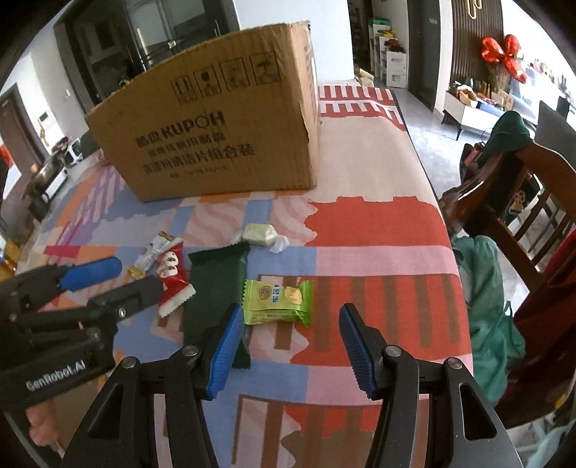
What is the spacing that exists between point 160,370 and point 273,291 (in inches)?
3.43

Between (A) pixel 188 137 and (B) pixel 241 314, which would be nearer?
(B) pixel 241 314

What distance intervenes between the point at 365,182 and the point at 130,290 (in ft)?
0.692

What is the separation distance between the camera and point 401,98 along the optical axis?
2099 millimetres

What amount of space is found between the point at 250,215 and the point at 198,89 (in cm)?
11.9

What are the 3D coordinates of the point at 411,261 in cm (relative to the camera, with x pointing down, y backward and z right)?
(1.0, -14.7, 8.9)

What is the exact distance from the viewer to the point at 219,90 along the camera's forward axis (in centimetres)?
12.1

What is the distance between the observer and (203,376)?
6.5 cm

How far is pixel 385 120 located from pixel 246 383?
1.192 feet

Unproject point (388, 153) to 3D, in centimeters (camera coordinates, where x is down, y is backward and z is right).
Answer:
(-11.0, -22.4, 11.3)

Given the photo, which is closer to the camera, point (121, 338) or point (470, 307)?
point (121, 338)

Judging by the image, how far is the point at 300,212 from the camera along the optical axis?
190 mm

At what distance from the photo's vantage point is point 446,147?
1396 millimetres

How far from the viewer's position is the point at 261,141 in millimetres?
160

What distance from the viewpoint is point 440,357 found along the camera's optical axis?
0.347 feet

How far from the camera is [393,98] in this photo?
0.339m

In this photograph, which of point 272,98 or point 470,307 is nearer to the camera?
point 272,98
